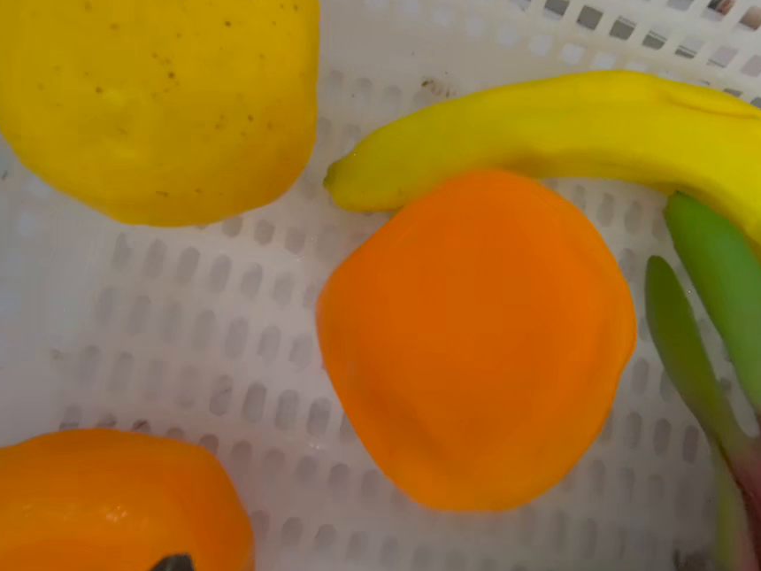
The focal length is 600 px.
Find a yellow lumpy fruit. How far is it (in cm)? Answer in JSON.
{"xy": [148, 16], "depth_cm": 11.3}
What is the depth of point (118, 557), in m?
0.116
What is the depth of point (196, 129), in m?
0.121
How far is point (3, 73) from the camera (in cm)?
11.3
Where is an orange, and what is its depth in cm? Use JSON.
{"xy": [478, 311], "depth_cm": 13.2}
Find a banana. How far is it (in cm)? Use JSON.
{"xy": [661, 134], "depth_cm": 16.4}
